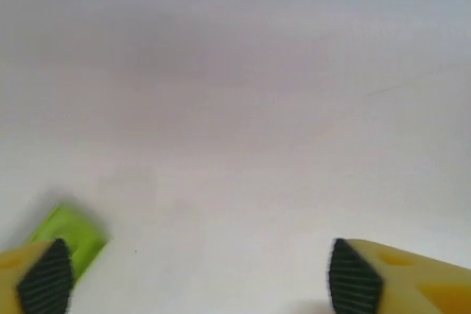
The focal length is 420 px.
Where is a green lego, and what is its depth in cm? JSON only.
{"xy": [66, 223], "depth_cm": 20.5}
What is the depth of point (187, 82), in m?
0.237
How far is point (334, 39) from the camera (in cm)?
25.7
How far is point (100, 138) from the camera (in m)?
0.224
